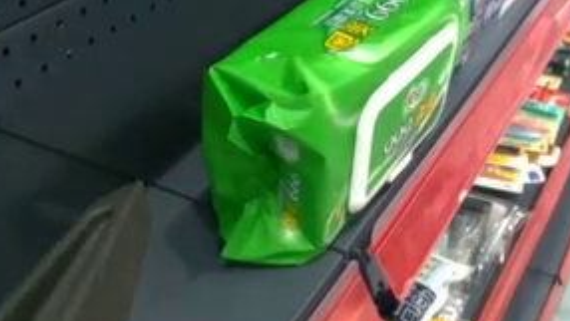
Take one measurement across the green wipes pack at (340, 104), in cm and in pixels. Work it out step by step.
True span: about 10.5 cm
Opposite edges: (262, 32), (404, 163)
Span in pixels = sqrt((404 - 262)^2 + (163 - 32)^2) = 193 px
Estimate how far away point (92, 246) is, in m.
0.107
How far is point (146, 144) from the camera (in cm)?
43.9
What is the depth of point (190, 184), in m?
0.406
